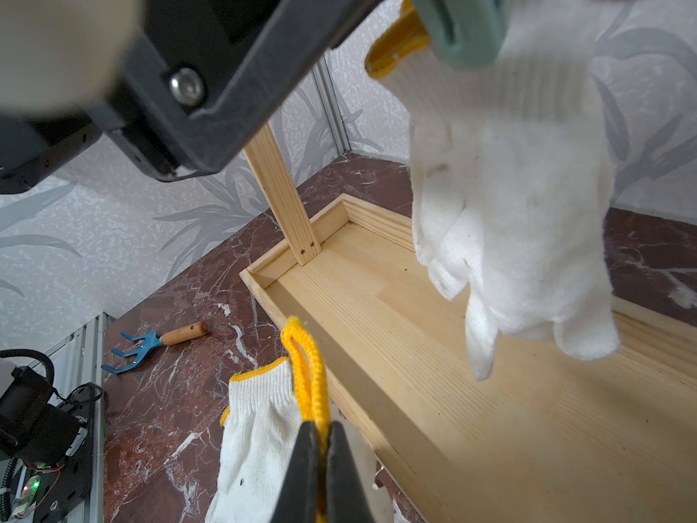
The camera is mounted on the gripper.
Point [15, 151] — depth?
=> Around 12.9 centimetres.
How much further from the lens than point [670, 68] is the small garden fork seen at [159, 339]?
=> Around 17.0 centimetres.
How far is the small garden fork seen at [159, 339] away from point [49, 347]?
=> Around 33.5 centimetres.
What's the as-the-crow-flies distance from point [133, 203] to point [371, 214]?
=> Around 51.6 centimetres.
